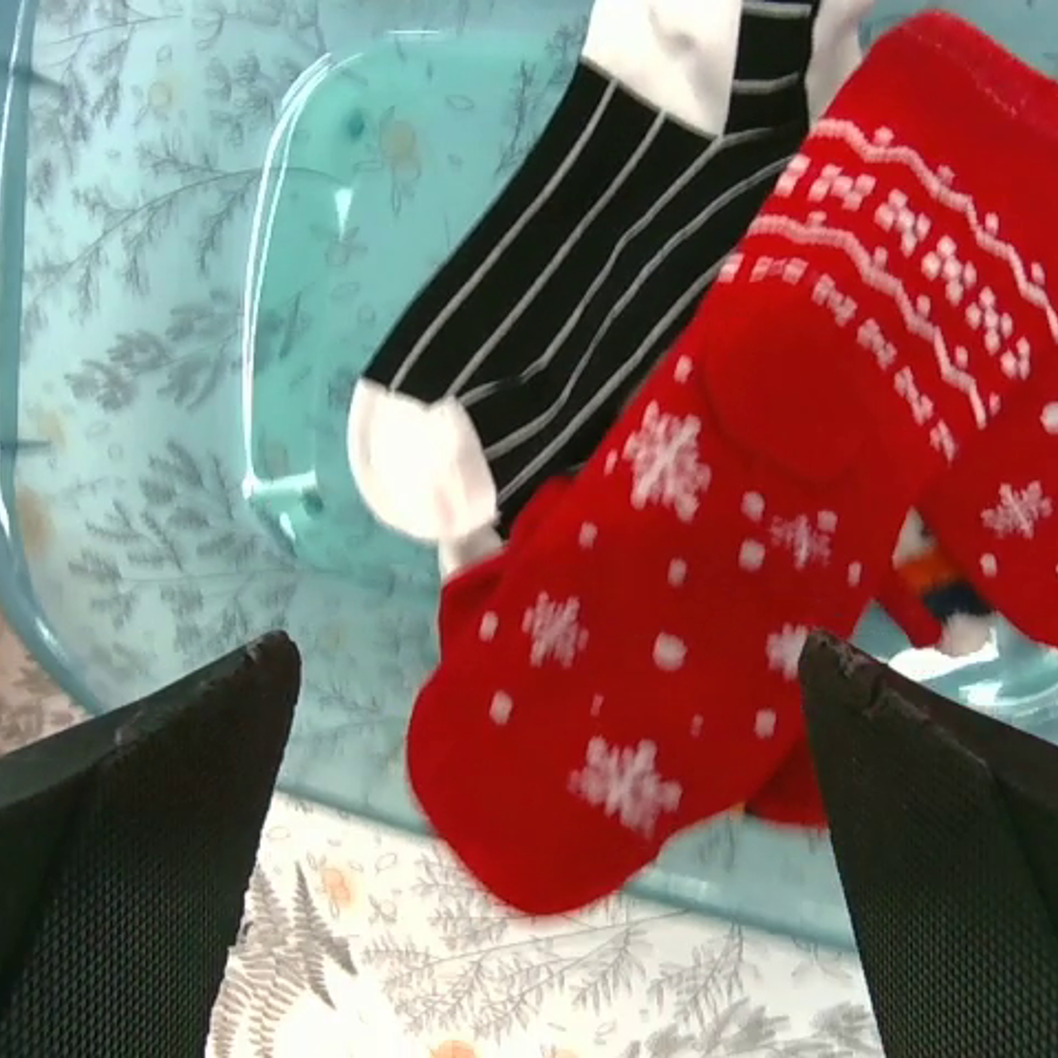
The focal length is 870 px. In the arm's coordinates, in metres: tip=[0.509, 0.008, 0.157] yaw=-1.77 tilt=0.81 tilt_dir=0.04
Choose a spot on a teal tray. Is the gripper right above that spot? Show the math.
Teal tray: pixel (113, 441)
Going straight down, the gripper lands at: (599, 603)
Gap right in the image: about -0.205 m
Gap up in the image: about 0.038 m
Image right, in the arm's axes = (cos(yaw), sin(yaw)) = (cos(-1.77), sin(-1.77)) = (-0.198, -0.980)
Image up, in the arm's axes = (-sin(yaw), cos(yaw)) = (0.980, -0.198)
Move = gap right * image right + gap up * image up = -0.205 * (-0.198, -0.980) + 0.038 * (0.980, -0.198) = (0.078, 0.193) m
Goal = tip + move = (0.509, 0.008) + (0.078, 0.193) = (0.587, 0.201) m
Length of the move = sqrt(0.078^2 + 0.193^2) = 0.208 m
Lined up (within 0.02 m)? 0.208 >= 0.02, so no
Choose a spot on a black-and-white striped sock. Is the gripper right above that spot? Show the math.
Black-and-white striped sock: pixel (576, 287)
Going straight down, the gripper lands at: (599, 603)
Gap right in the image: about -0.021 m
Gap up in the image: about 0.084 m
Image right, in the arm's axes = (cos(yaw), sin(yaw)) = (cos(-1.77), sin(-1.77)) = (-0.198, -0.980)
Image up, in the arm's axes = (-sin(yaw), cos(yaw)) = (0.980, -0.198)
Move = gap right * image right + gap up * image up = -0.021 * (-0.198, -0.980) + 0.084 * (0.980, -0.198) = (0.086, 0.004) m
Goal = tip + move = (0.509, 0.008) + (0.086, 0.004) = (0.595, 0.012) m
Length of the move = sqrt(0.086^2 + 0.004^2) = 0.086 m
Lined up (within 0.02 m)? 0.086 >= 0.02, so no
